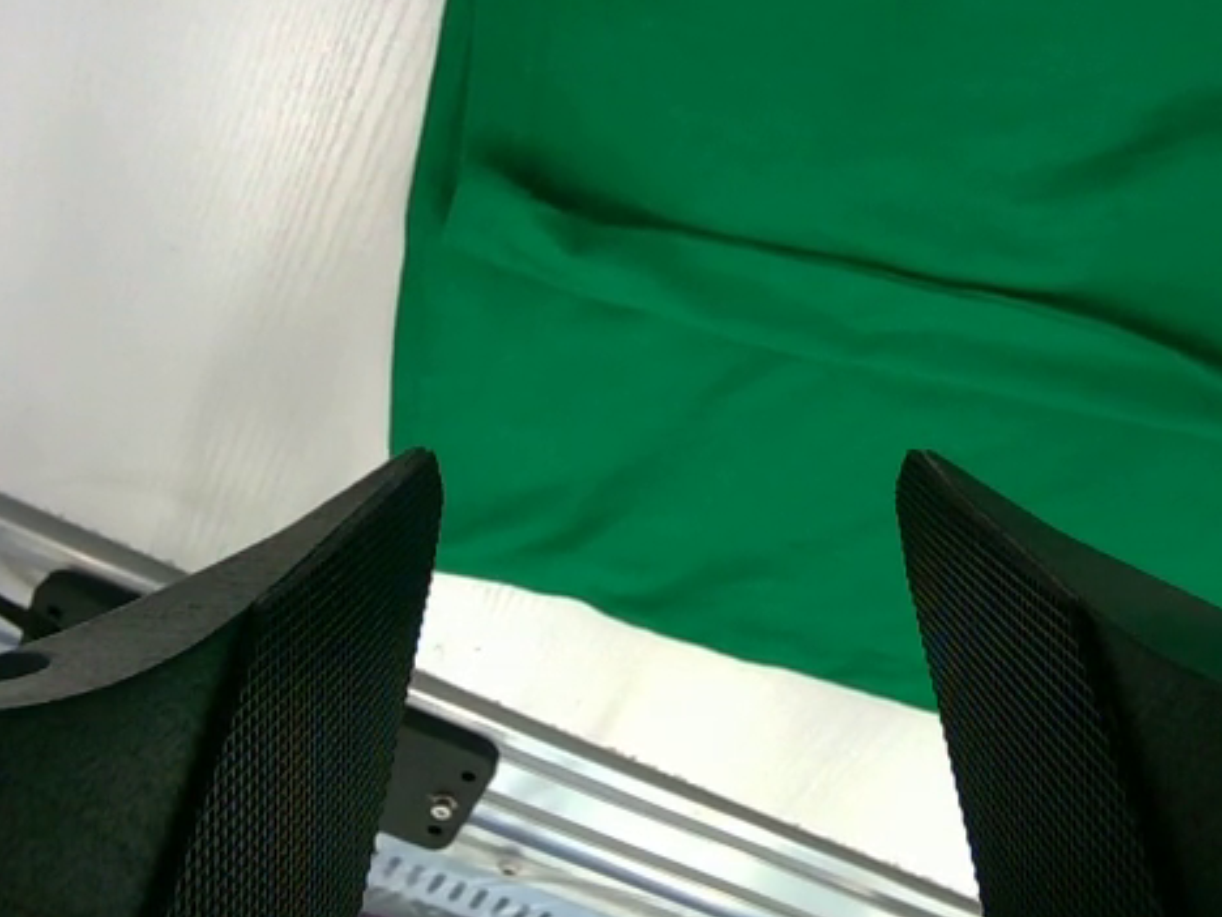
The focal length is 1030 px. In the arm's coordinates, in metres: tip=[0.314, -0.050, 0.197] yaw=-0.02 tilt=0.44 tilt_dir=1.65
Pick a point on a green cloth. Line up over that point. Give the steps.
Green cloth: pixel (834, 163)
Going straight down, the gripper lands at: (698, 158)
Offset right in the picture ≈ 0.041 m
Offset up in the picture ≈ 0.000 m
Picture right, in the arm's axes = (cos(yaw), sin(yaw)) = (cos(-0.02), sin(-0.02)) = (1.000, -0.020)
Picture up, in the arm's axes = (-sin(yaw), cos(yaw)) = (0.020, 1.000)
Move = offset right × picture right + offset up × picture up = 0.041 × (1.000, -0.020) + 0.000 × (0.020, 1.000) = (0.041, -0.001) m
New position = tip + move = (0.314, -0.050) + (0.041, -0.001) = (0.355, -0.051) m
Length of the move = √(0.041² + (-0.001)²) = 0.041 m
Lined up already (within 0.02 m)? 0.041 ≥ 0.02, so no
